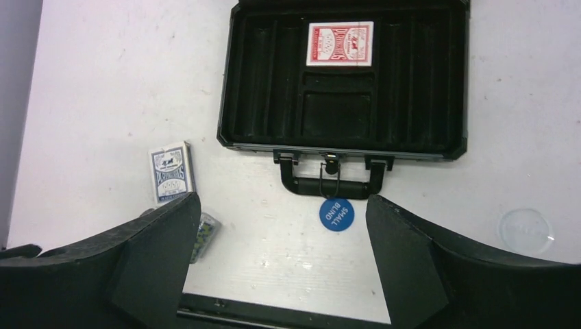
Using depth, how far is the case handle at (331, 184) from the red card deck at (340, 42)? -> 7.7 inches
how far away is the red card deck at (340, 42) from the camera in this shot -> 16.2 inches
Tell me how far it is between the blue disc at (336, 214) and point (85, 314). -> 14.7 inches
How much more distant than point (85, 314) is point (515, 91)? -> 12.9 inches
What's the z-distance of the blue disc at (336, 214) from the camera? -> 16.5 inches
